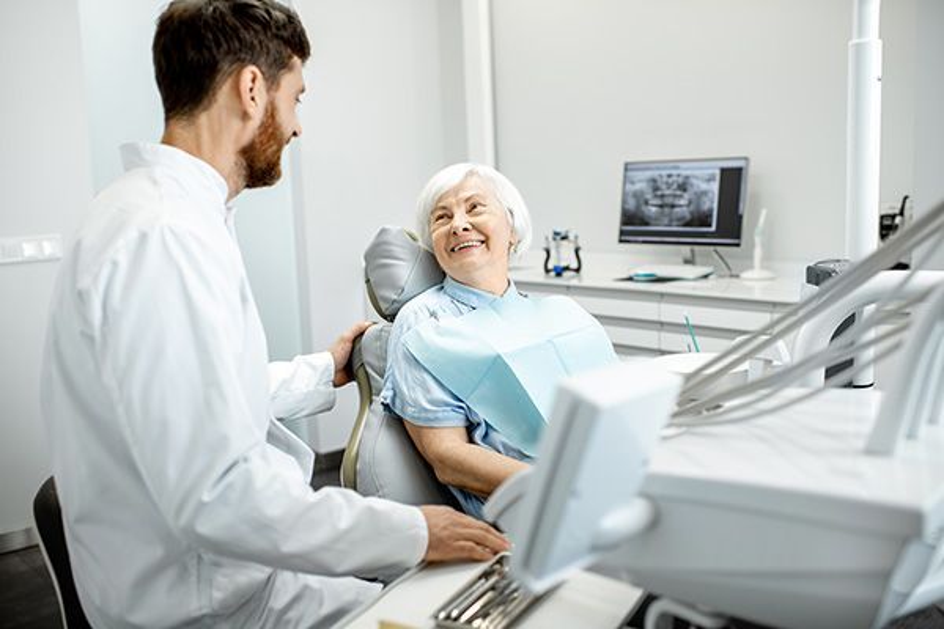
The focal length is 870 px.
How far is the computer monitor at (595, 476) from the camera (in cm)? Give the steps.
Edges: (621, 364), (540, 591)
Real size: about 17.8 cm
Size in pixels = sqrt((621 - 540)^2 + (591 - 364)^2) = 241 px
Depth = focal length * real size / size in pixels = 870 * 17.8 / 241 = 64.3 cm
